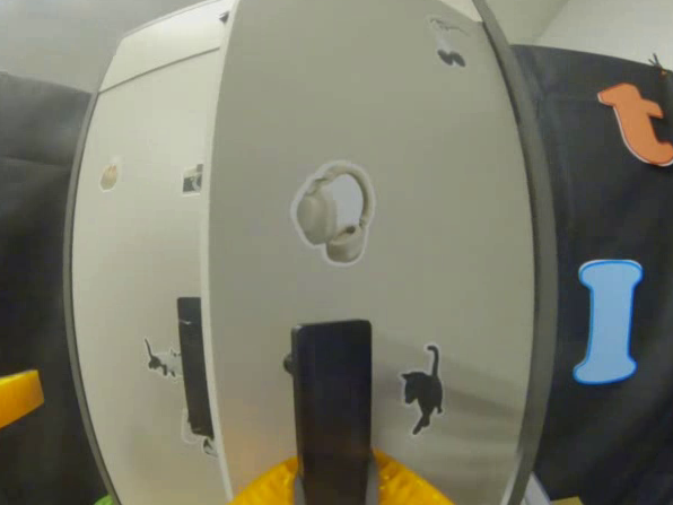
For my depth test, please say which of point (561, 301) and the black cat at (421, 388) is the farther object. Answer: point (561, 301)
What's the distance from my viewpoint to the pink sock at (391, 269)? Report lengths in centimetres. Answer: not in this picture
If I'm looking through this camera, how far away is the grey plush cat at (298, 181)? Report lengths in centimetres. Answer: not in view
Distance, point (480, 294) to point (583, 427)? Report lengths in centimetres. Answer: 74
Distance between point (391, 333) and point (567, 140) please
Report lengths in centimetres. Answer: 79
